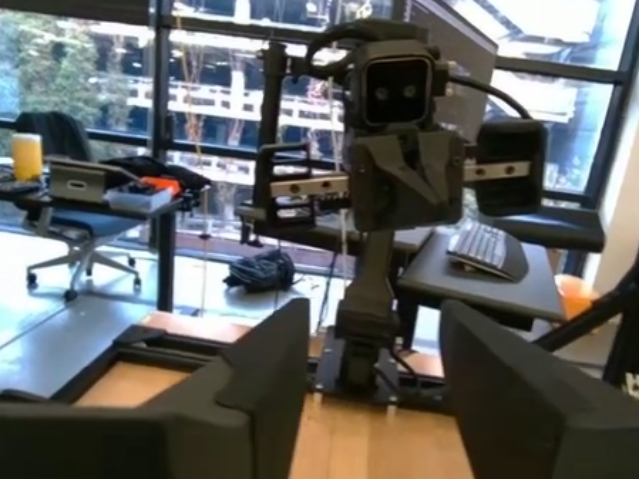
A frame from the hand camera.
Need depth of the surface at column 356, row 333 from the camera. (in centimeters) About 65 centimeters
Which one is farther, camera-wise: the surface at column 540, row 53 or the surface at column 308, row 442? The surface at column 540, row 53
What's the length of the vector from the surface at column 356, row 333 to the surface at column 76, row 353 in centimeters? About 200 centimeters
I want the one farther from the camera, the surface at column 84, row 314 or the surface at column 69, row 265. The surface at column 69, row 265
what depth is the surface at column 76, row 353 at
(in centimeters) About 220 centimeters
